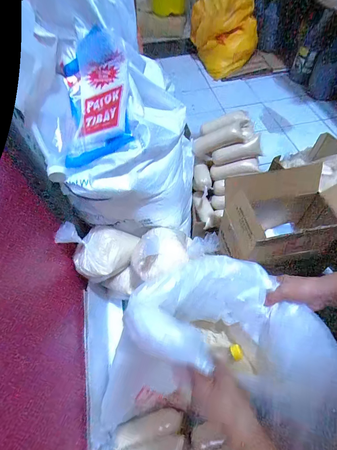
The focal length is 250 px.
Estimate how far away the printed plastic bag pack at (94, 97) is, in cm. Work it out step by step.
Endpoints: (95, 25), (99, 158)
Physical size ≈ 24.0 cm
Apparent size = √((99 - 95)² + (158 - 25)²) = 133 px
Depth = focal length × physical size / apparent size = 250 × 24.0 / 133 = 45.1 cm
